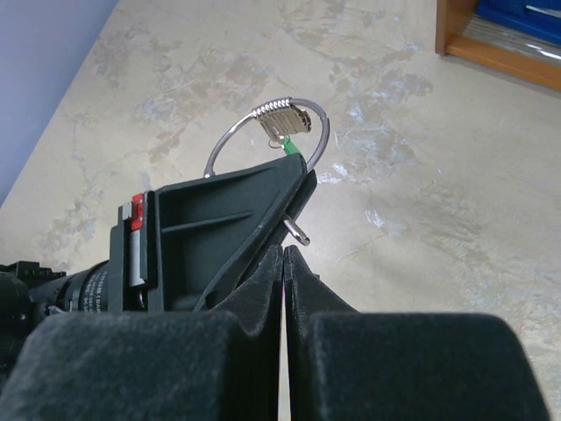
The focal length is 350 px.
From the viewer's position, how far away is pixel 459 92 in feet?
1.232

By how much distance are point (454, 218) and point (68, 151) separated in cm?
61.6

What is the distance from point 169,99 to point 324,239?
33.6cm

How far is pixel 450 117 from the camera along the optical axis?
0.373 meters

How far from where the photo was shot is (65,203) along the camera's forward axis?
0.569m

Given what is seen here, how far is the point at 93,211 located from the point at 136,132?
14.2 cm

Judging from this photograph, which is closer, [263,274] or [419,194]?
[263,274]

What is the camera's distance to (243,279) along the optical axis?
17.5 centimetres

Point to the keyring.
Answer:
(326,132)

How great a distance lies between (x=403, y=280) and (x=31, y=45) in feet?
2.346

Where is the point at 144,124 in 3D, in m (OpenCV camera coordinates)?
(-0.225, -0.142, 0.542)

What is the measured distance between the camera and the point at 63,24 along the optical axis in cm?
61.8

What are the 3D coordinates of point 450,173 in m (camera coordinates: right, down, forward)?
(0.174, -0.044, 0.361)

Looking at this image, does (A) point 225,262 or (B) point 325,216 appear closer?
(A) point 225,262

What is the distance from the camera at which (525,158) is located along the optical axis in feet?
1.110

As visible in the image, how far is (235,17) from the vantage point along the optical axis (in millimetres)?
521

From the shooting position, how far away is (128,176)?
0.529 metres

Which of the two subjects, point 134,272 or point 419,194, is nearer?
point 134,272
